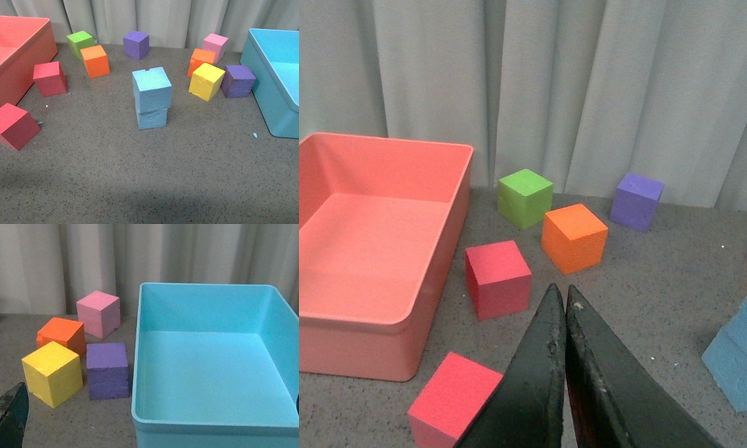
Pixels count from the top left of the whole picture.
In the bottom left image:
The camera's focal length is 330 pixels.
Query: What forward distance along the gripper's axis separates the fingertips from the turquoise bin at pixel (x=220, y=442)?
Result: 5.8 in more.
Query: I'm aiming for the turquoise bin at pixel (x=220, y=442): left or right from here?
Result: Easy: right.
